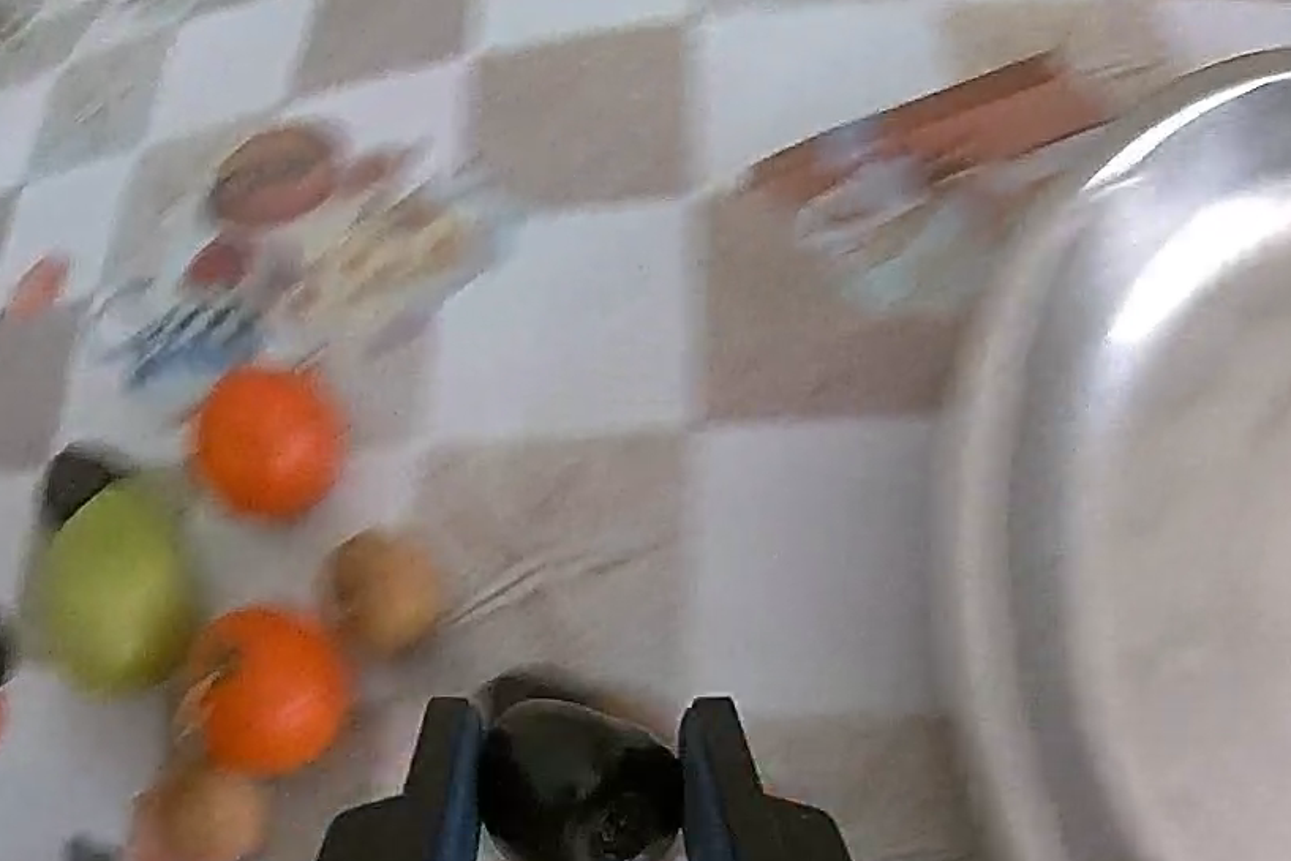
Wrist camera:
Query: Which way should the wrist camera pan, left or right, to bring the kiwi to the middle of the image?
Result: left
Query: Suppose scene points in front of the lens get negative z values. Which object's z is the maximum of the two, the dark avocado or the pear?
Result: the dark avocado
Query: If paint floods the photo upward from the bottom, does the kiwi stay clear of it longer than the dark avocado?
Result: yes
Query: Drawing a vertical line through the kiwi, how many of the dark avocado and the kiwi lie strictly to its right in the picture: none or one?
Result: one
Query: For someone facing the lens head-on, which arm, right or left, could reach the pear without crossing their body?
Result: right
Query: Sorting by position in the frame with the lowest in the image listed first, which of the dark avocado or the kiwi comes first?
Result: the dark avocado
